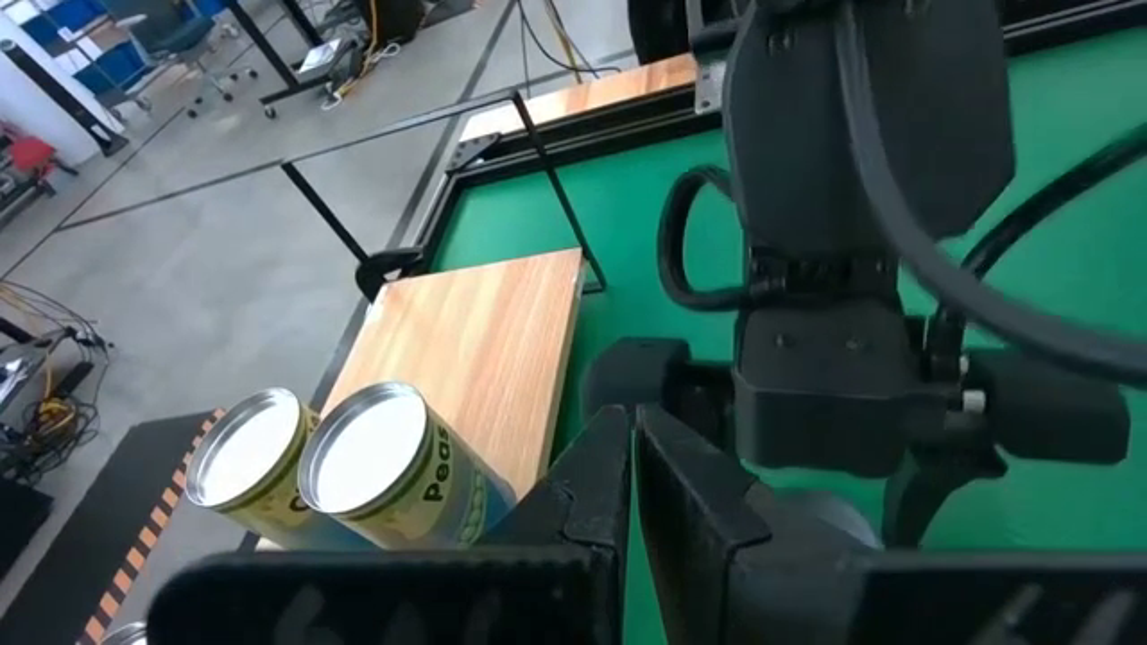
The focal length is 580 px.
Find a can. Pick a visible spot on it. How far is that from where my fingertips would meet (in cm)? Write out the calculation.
Where the fingertips would meet: at (632, 429), depth ≈ 11.0 cm
Can: at (396, 477), depth ≈ 24.7 cm
Forward = object depth − fingertip depth = 24.7 − 11.0 = 13.7 cm
Right of the fingertips ≈ -8.8 cm
Down from the fingertips ≈ 4.5 cm
Straight-line distance = √(forward² + right² + down²) = √(13.7² + (-8.8)² + 4.5²) = 16.9 cm
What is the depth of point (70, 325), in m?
2.804
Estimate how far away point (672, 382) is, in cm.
23.3
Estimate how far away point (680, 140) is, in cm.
58.2
